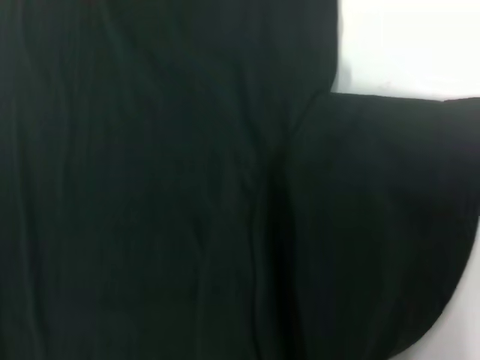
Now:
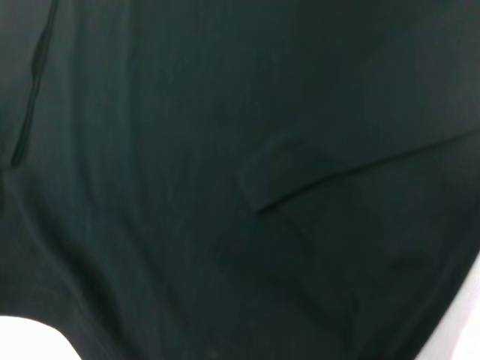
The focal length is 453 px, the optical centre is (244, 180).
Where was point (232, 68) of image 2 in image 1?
[112, 255]
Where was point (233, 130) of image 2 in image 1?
[123, 312]
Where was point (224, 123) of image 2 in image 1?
[115, 307]
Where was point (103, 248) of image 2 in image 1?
out of view
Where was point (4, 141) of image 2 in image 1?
out of view
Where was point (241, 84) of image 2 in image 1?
[122, 267]
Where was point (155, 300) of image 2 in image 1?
out of view
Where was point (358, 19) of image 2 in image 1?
[195, 193]
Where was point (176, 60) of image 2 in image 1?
[69, 258]
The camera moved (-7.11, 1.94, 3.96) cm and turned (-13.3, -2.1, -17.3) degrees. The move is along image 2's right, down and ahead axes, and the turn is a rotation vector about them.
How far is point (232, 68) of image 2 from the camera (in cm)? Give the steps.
In image 1: (112, 255)
Lens distortion: small
Corrected for the turn = (112, 255) rotated by (13.3, 2.1, 17.3) degrees = (129, 111)
Parallax in x = 129 − 232 = -103 px
Pixels from centre = 129 − 244 = -115 px
Depth = (focal length × move right − pixels from centre × move ahead) / parallax = (453 × (-7.11) − (-115) × 3.96) / (-103) = (-3220.83 − (-455.4)) / (-103) = -2765.43 / (-103) = 26.8 cm
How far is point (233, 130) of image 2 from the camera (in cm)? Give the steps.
In image 1: (123, 312)
Lens distortion: small
Corrected for the turn = (123, 312) rotated by (13.3, 2.1, 17.3) degrees = (127, 167)
Parallax in x = 127 − 233 = -106 px
Pixels from centre = 127 − 244 = -117 px
Depth = (focal length × move right − pixels from centre × move ahead) / parallax = (453 × (-7.11) − (-117) × 3.96) / (-106) = (-3220.83 − (-463.32)) / (-106) = -2757.51 / (-106) = 26.0 cm
